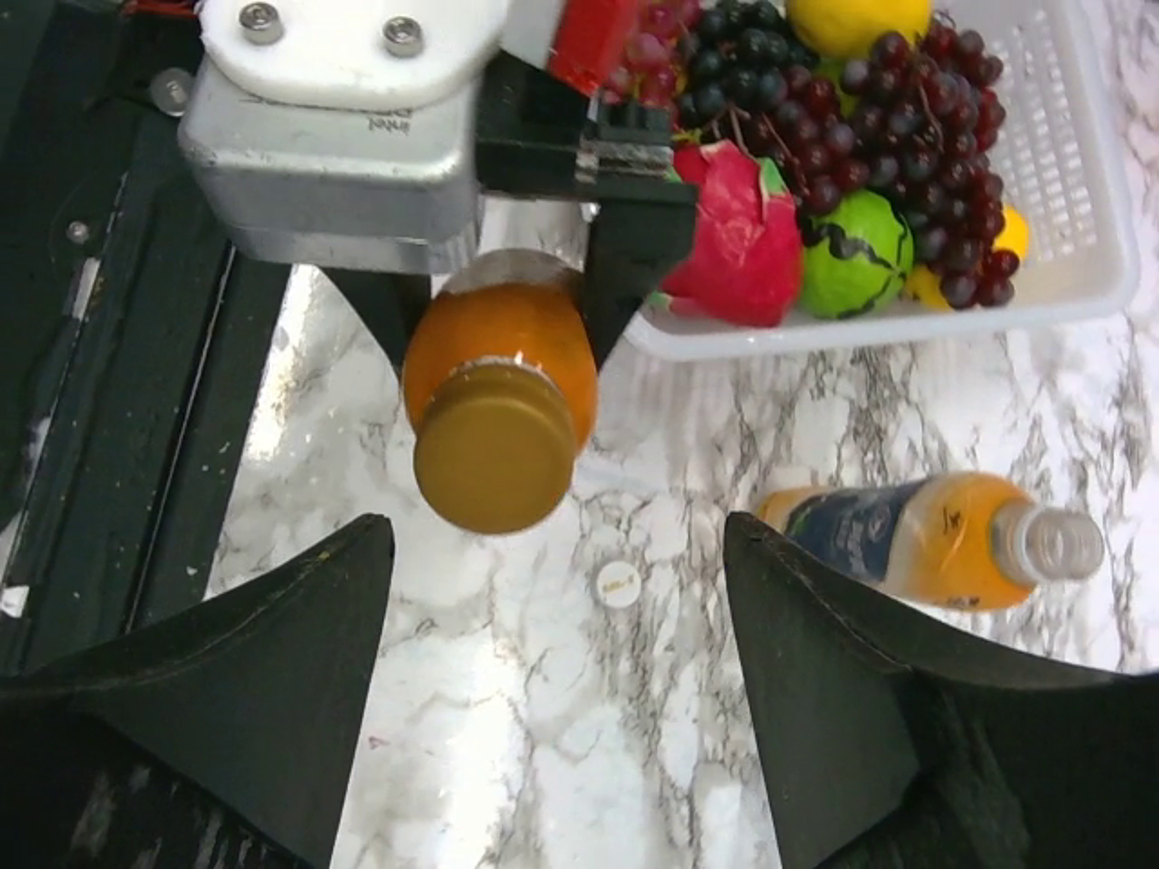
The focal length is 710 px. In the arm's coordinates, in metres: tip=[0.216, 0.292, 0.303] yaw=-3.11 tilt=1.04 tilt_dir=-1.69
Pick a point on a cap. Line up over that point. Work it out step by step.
Cap: at (497, 439)
Spot straight below the gripper: (530, 534)
Error right in the picture ≈ -0.010 m
Error up in the picture ≈ 0.022 m
Picture right, in the arm's axes = (cos(yaw), sin(yaw)) = (cos(-3.11), sin(-3.11)) = (-1.000, -0.032)
Picture up, in the arm's axes = (-sin(yaw), cos(yaw)) = (0.032, -1.000)
Move = error right × picture right + error up × picture up = -0.010 × (-1.000, -0.032) + 0.022 × (0.032, -1.000) = (0.011, -0.022) m
Goal = tip + move = (0.216, 0.292) + (0.011, -0.022) = (0.227, 0.270) m
Distance to move = √(0.011² + (-0.022)²) = 0.025 m
Lined up before the move (within 0.02 m)? 0.025 ≥ 0.02, so no
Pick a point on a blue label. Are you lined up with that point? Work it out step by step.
Blue label: at (846, 525)
Spot straight below the gripper: (530, 534)
Error right in the picture ≈ 0.188 m
Error up in the picture ≈ 0.006 m
Picture right, in the arm's axes = (cos(yaw), sin(yaw)) = (cos(-3.11), sin(-3.11)) = (-1.000, -0.032)
Picture up, in the arm's axes = (-sin(yaw), cos(yaw)) = (0.032, -1.000)
Move = error right × picture right + error up × picture up = 0.188 × (-1.000, -0.032) + 0.006 × (0.032, -1.000) = (-0.188, -0.012) m
Goal = tip + move = (0.216, 0.292) + (-0.188, -0.012) = (0.028, 0.280) m
Distance to move = √((-0.188)² + (-0.012)²) = 0.188 m
Lined up (within 0.02 m)? 0.188 ≥ 0.02, so no
